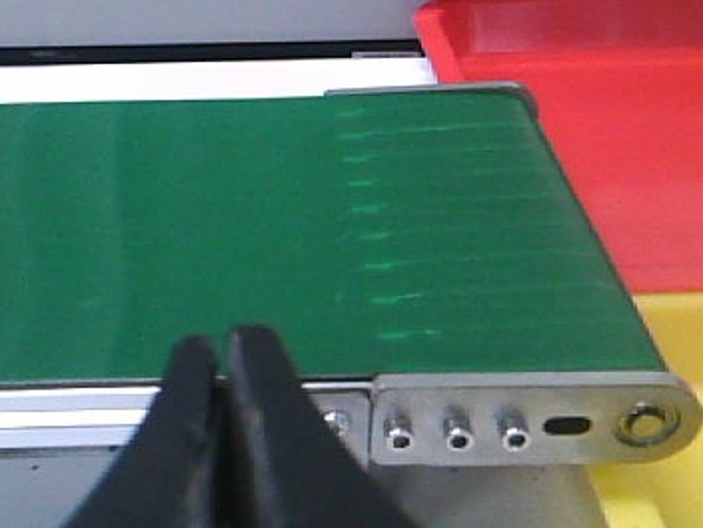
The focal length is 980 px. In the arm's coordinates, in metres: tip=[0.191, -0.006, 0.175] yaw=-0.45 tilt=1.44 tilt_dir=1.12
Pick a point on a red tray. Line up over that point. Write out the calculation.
Red tray: at (702, 125)
Going straight down, the gripper lands: below the picture
Error right in the picture ≈ 0.229 m
Error up in the picture ≈ 0.340 m
Picture right, in the arm's axes = (cos(yaw), sin(yaw)) = (cos(-0.45), sin(-0.45)) = (0.900, -0.435)
Picture up, in the arm's axes = (-sin(yaw), cos(yaw)) = (0.435, 0.900)
Move = error right · picture right + error up · picture up = 0.229 · (0.900, -0.435) + 0.340 · (0.435, 0.900) = (0.354, 0.206) m
Goal = tip + move = (0.191, -0.006) + (0.354, 0.206) = (0.545, 0.200) m
Distance to move = √(0.354² + 0.206²) = 0.410 m
Lined up before moving (within 0.02 m)? 0.410 ≥ 0.02, so no
